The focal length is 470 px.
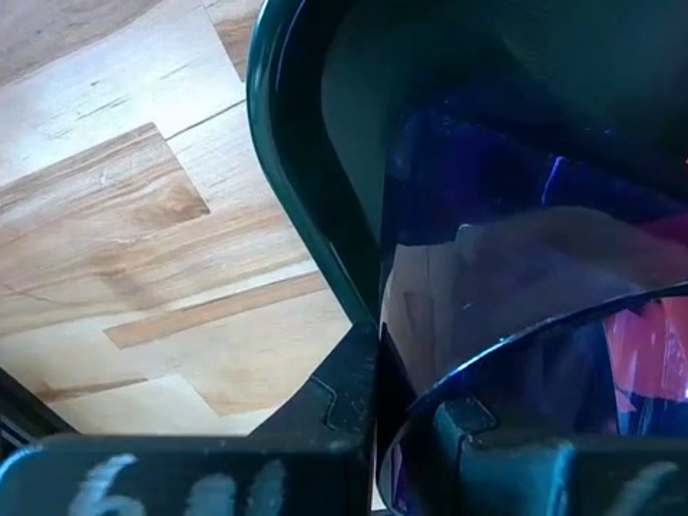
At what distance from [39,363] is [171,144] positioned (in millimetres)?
182

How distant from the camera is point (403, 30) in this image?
154 millimetres

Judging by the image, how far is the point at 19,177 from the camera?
0.200m

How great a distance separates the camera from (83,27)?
162 mm

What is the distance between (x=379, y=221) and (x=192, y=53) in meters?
0.096

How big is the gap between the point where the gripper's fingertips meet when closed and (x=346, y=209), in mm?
92

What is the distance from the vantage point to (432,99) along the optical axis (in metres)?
0.168

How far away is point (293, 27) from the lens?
14.3 centimetres

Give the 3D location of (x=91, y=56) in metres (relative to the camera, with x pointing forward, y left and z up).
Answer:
(0.168, 0.092, 0.073)

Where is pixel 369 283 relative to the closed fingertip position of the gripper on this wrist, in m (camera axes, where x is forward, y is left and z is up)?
(0.095, -0.001, 0.009)

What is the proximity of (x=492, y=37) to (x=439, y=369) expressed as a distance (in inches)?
4.92

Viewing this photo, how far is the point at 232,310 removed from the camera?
0.782 feet

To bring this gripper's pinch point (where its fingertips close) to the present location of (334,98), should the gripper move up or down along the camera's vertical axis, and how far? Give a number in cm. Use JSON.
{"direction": "up", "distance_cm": 7.8}

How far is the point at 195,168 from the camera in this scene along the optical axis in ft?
0.629

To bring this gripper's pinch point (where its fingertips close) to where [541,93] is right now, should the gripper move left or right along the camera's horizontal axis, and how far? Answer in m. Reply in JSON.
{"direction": "right", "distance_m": 0.060}

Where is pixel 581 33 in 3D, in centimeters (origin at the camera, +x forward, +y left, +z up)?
(15.3, -7.8, 7.4)

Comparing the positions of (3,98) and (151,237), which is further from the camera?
(151,237)

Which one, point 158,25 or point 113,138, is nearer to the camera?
point 158,25

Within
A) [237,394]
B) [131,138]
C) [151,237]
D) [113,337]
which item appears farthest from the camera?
[237,394]

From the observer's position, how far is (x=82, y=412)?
0.304 meters

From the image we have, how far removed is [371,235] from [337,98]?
61 millimetres

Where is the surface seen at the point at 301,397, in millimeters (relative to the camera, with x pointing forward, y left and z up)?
(68, 6, -21)

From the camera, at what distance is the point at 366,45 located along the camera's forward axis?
0.517 ft

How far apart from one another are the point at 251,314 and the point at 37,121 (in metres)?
0.125

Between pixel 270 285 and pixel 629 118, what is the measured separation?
0.165 meters

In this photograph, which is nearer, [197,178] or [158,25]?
[158,25]

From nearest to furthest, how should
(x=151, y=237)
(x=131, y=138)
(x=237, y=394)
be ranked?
(x=131, y=138)
(x=151, y=237)
(x=237, y=394)
